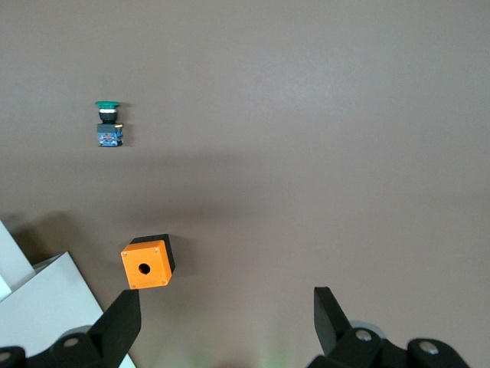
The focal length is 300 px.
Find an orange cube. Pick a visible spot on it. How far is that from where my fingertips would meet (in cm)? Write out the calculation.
Where the fingertips would meet: pixel (227, 293), depth ≈ 16.4 cm
Orange cube: pixel (148, 262), depth ≈ 53.4 cm
Forward = object depth − fingertip depth = 53.4 − 16.4 = 37.0 cm
Right of the fingertips ≈ -16.6 cm
Down from the fingertips ≈ 8.0 cm
Straight-line distance = √(forward² + right² + down²) = √(37.0² + (-16.6)² + 8.0²) = 41.3 cm
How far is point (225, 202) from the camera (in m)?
0.572
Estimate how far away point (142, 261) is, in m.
0.534
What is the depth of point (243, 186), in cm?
56.4
